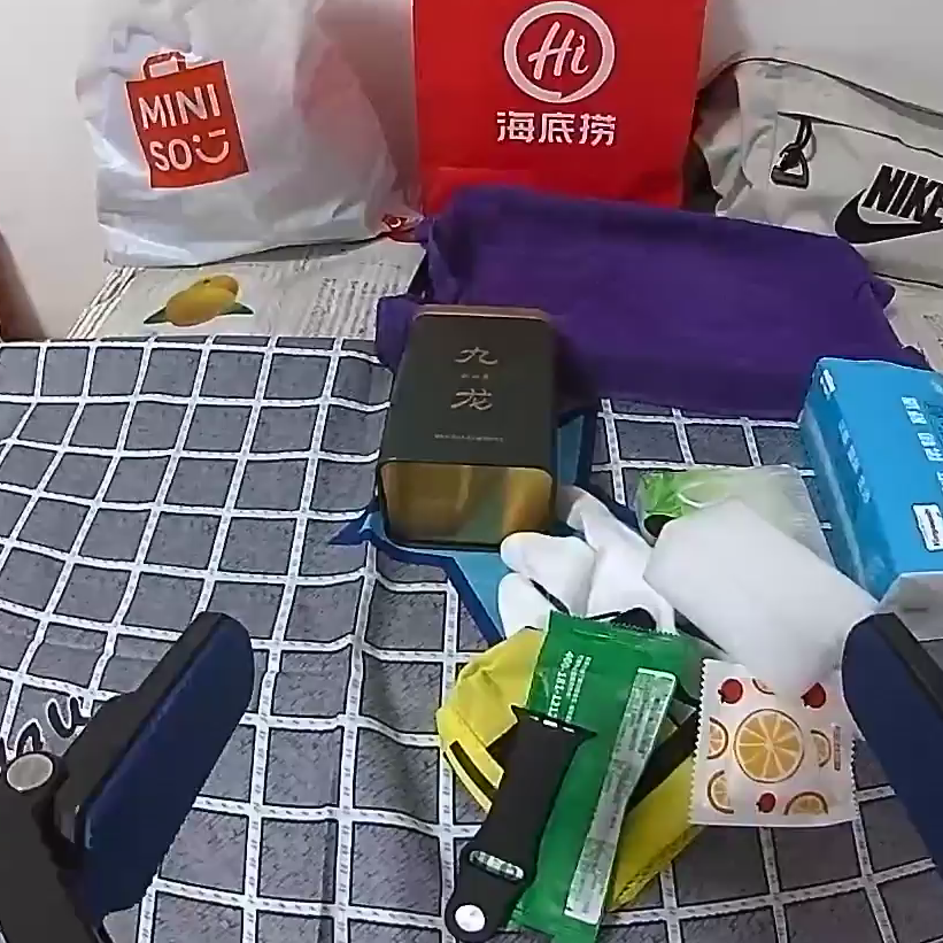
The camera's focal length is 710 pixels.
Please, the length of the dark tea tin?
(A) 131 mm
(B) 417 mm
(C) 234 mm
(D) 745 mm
(A)

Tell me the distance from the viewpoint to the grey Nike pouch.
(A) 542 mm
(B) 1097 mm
(A)

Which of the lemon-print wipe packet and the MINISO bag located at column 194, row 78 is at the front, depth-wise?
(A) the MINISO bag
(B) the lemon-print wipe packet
(B)

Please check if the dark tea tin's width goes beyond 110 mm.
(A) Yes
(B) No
(B)

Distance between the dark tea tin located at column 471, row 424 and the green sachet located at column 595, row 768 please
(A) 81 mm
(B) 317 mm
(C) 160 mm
(C)

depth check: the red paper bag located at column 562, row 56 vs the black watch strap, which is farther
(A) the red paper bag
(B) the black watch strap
(A)

